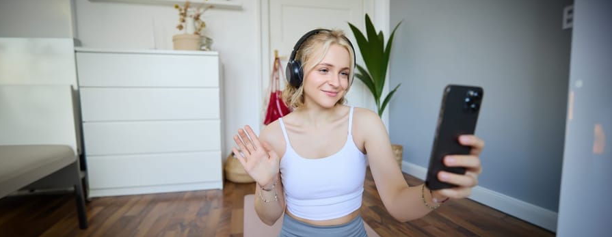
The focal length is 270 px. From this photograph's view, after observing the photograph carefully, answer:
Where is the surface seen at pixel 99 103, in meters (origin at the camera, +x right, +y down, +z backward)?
(-1.51, -0.11, -1.99)

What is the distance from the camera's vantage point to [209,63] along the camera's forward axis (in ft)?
6.99

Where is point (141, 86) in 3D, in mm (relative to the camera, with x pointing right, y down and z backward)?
(-1231, -241, -2045)

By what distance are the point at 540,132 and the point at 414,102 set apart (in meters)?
1.04

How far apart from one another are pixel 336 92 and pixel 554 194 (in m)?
1.50

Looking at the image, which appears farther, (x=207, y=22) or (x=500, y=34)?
(x=207, y=22)

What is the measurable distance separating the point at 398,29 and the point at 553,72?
144 cm

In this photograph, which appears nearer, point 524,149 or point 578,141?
point 578,141

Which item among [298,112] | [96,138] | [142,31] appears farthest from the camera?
[142,31]

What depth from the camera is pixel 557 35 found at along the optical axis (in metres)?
1.40

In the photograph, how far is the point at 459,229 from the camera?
1.47 metres

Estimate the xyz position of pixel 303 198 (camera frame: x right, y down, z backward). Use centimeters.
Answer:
(-1, 22, -76)

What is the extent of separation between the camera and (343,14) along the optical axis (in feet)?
9.54

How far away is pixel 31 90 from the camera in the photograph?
5.48 feet

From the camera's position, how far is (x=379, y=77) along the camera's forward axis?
250 cm

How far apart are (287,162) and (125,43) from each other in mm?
2466

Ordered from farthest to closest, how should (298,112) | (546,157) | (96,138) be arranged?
(96,138), (546,157), (298,112)

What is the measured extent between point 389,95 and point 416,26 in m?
0.65

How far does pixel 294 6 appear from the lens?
2790 millimetres

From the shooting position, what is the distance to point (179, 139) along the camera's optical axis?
7.02ft

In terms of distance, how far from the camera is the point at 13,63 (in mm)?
2054

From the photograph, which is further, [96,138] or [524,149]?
[96,138]

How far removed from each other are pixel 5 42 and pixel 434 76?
3.29 m
